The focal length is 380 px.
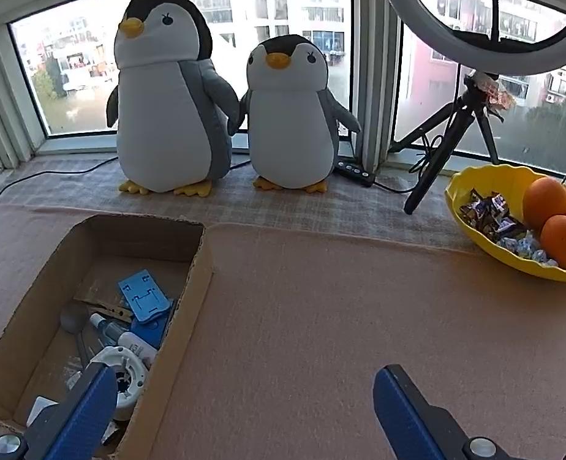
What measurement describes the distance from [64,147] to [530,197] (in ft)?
2.738

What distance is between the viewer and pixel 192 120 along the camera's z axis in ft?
1.609

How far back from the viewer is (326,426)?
0.290 meters

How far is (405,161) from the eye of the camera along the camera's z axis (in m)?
0.576

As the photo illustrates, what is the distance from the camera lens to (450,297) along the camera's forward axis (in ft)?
1.280

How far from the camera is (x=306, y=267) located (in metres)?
0.429

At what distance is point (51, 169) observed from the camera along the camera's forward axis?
64.3cm

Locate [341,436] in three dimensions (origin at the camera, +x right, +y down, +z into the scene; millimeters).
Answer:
(53, 171, 282)

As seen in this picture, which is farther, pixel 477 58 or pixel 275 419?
pixel 477 58

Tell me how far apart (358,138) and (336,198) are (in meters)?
0.109

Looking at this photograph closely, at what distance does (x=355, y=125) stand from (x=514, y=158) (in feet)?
1.015

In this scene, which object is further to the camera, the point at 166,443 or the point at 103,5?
the point at 103,5

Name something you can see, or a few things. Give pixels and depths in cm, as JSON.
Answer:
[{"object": "blue stand", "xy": [141, 294], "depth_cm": 37.4}, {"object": "box", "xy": [193, 306], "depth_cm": 35.9}]

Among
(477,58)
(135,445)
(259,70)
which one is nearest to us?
(135,445)

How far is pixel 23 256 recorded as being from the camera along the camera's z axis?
0.459 m

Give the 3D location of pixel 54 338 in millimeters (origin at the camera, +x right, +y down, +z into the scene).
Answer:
(-252, 116, 351)

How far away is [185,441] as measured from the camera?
0.913 ft

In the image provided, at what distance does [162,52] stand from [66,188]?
312 millimetres
